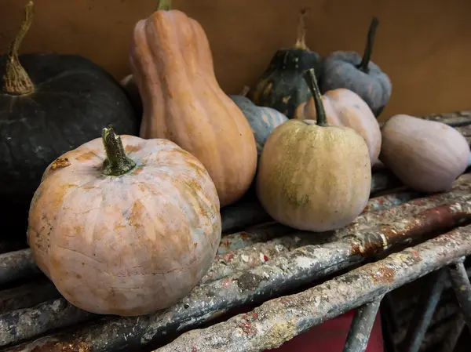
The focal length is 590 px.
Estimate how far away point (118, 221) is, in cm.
56.6
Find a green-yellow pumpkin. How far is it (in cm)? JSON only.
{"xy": [315, 172], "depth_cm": 71.4}
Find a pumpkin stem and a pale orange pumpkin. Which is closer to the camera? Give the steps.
Pumpkin stem: pixel (316, 97), depth ≈ 74.4 cm
Pale orange pumpkin: pixel (125, 225), depth ≈ 56.5 cm
Comparison: 56.5 < 74.4
Answer: pale orange pumpkin
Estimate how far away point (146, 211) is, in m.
0.57
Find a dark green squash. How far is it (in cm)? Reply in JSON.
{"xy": [287, 76], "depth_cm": 98.1}
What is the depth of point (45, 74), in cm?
77.0
